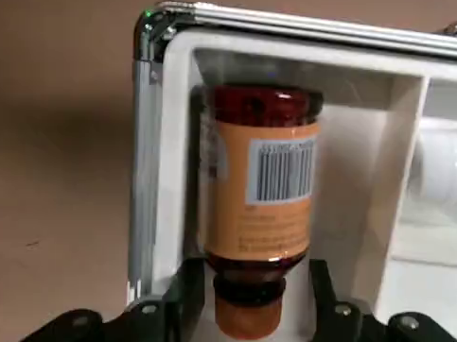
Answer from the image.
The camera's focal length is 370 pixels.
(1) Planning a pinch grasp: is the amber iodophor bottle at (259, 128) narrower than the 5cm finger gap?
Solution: yes
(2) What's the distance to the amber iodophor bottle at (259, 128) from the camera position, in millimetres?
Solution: 111
